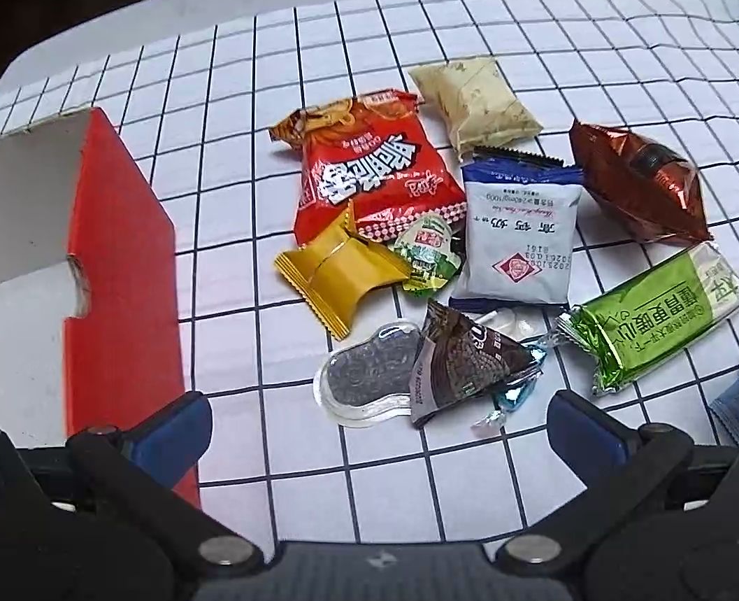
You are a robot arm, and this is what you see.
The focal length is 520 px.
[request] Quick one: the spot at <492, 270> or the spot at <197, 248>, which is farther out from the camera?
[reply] spot at <197, 248>
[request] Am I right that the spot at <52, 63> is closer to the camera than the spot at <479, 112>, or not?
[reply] No
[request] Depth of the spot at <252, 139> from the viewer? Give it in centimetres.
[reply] 35.5
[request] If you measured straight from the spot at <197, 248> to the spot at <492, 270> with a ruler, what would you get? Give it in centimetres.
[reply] 17.8
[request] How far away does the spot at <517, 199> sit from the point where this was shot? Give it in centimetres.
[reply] 25.6
